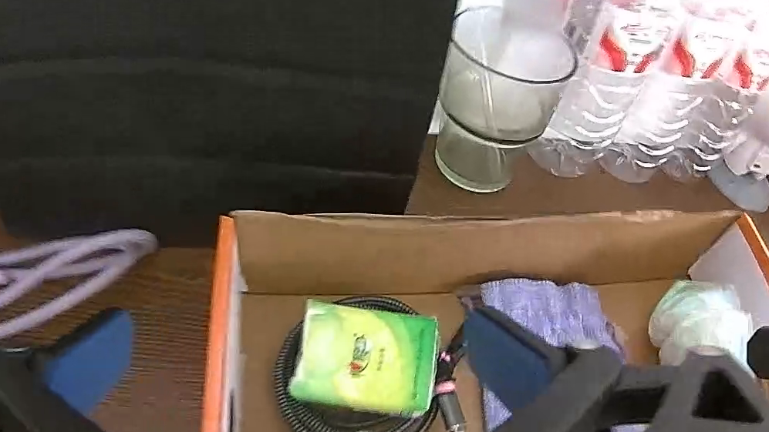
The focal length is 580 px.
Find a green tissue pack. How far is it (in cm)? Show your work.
Pixel: (365, 360)
Edges: (300, 349), (435, 369)
Size in pixels = sqrt((435 - 300)^2 + (369 - 349)^2) = 136 px
Physical size: about 6.5 cm
Depth = focal length * physical size / size in pixels = 580 * 6.5 / 136 = 27.7 cm
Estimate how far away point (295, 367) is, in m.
0.283
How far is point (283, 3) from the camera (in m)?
0.238
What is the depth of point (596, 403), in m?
0.075
